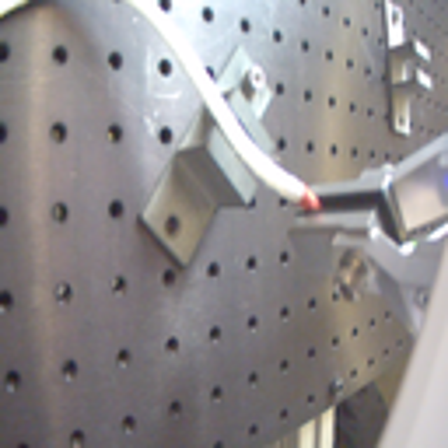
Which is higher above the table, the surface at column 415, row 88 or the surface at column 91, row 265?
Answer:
surface at column 415, row 88
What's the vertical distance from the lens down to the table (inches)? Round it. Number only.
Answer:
6
